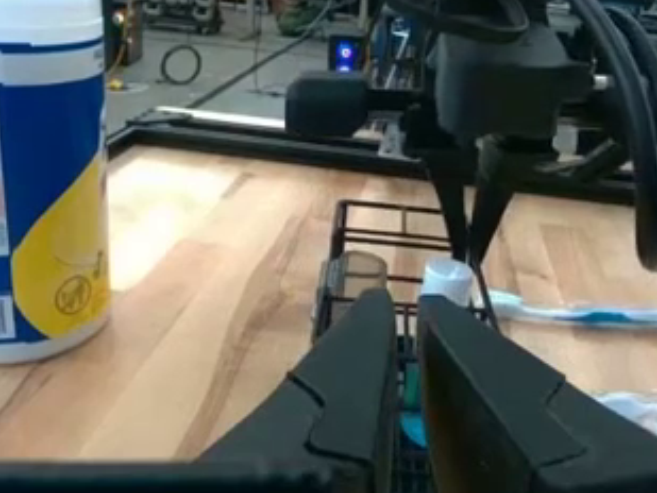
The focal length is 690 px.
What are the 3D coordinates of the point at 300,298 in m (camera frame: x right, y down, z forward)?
(-0.020, 0.037, 0.507)

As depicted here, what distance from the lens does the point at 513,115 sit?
30.1cm

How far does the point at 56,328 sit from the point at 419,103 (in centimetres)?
24.5

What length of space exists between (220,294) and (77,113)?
0.584ft

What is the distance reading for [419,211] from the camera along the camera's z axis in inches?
26.16

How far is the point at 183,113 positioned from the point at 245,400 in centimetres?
55.7

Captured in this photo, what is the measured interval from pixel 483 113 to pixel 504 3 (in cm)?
4.8

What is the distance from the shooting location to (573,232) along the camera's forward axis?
2.155 feet

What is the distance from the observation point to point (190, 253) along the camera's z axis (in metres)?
0.557

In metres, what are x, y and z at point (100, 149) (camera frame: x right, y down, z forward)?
(-0.132, -0.057, 0.400)

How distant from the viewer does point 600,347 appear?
0.475m

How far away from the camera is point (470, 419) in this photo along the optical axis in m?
0.077

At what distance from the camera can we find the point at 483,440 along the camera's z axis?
0.243 ft

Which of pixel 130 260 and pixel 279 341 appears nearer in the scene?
pixel 279 341

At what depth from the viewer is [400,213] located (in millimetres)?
667

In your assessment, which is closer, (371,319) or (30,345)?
(371,319)

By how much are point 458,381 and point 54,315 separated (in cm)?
36.6

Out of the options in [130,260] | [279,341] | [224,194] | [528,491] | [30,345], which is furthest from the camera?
[224,194]

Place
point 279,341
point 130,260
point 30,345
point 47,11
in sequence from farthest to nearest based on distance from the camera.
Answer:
point 130,260, point 279,341, point 30,345, point 47,11

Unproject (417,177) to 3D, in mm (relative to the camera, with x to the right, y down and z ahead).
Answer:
(101, -78, 772)

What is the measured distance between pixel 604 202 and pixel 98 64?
0.561 meters

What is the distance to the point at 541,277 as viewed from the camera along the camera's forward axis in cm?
56.6

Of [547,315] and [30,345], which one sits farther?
[547,315]
